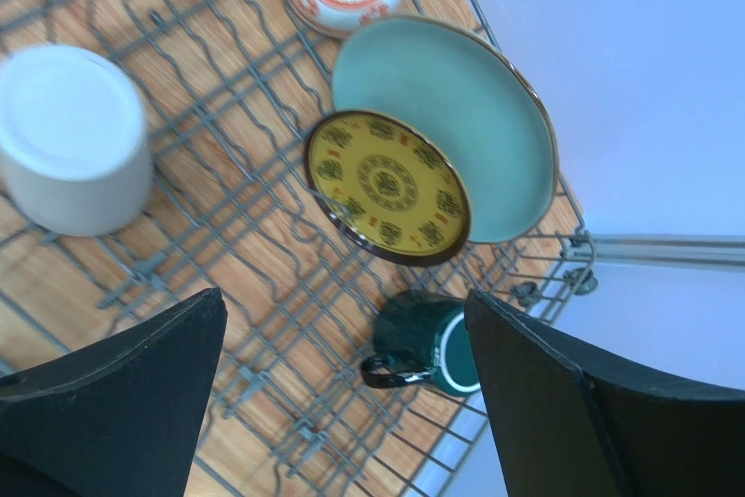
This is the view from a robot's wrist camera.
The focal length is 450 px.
Flicking between left and right images of a stereo camera here, which would appear to jump less: the dark green mug or the tumbler?

The dark green mug

A vertical partition drawn in the image halfway between the tumbler and the dark green mug splits the picture in two. Which part holds the dark green mug: left or right?

Right

To get the dark green mug sharp after focusing on the tumbler, would the focus have to move farther out?

Yes

After turning this image 90 degrees to the left, is the tumbler in the bottom or top half?

Bottom

